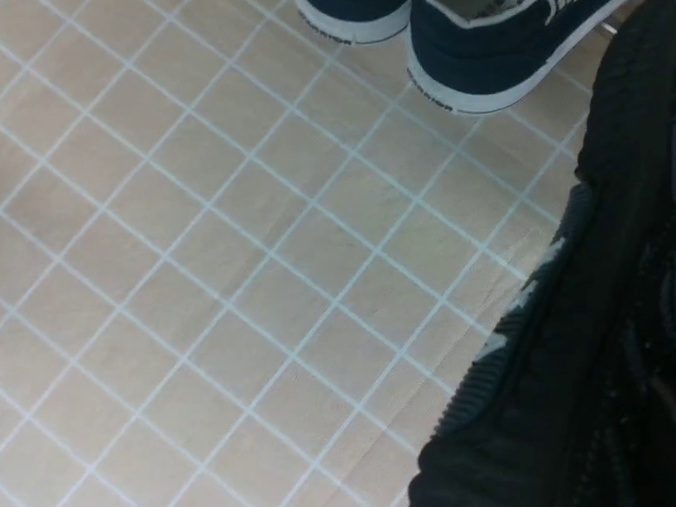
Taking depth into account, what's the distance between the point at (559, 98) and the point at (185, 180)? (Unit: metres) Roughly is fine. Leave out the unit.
0.23
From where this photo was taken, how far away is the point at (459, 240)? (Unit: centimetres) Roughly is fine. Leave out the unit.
44
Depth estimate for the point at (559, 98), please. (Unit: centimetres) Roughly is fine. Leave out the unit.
44
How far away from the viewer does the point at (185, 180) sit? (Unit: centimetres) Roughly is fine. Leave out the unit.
46
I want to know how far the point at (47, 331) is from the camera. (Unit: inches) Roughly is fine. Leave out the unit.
18
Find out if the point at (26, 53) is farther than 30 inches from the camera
Nope.
